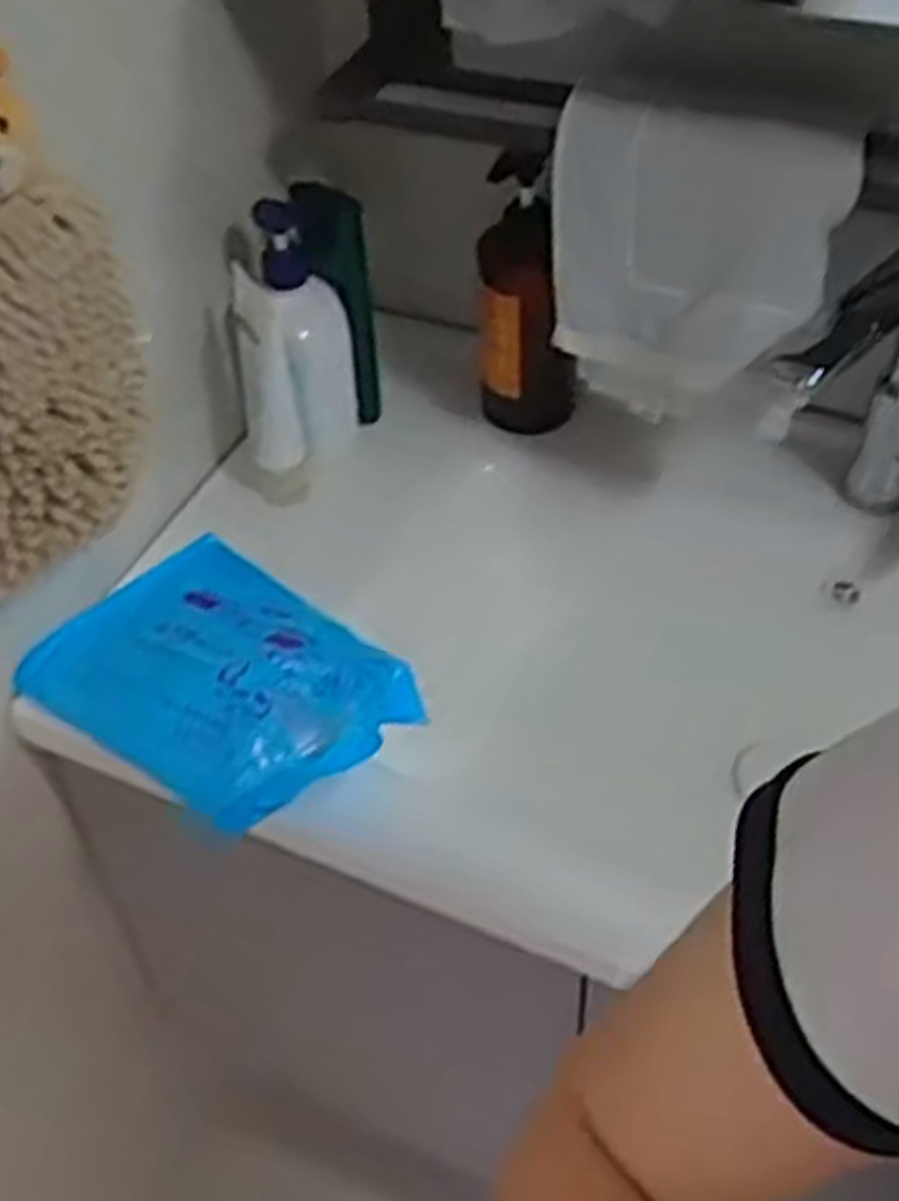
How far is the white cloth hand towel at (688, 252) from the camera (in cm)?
83.6
